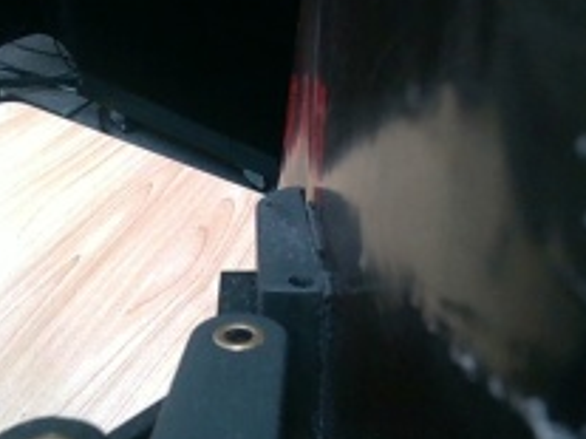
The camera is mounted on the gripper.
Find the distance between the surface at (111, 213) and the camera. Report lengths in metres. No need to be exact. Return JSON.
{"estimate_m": 0.46}
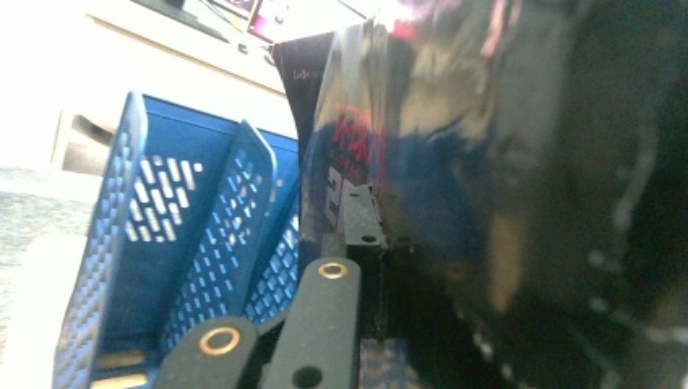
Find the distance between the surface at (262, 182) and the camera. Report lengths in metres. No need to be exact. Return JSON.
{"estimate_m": 0.25}
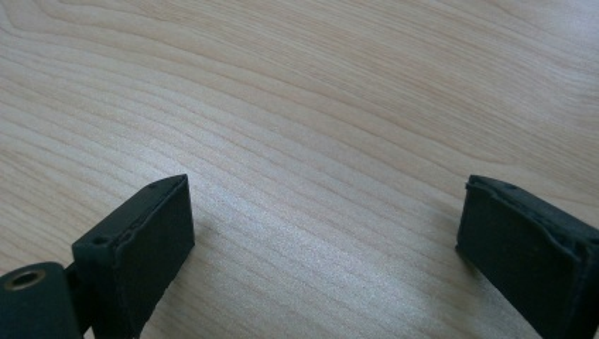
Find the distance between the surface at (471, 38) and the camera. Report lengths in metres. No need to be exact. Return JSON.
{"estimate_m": 0.14}
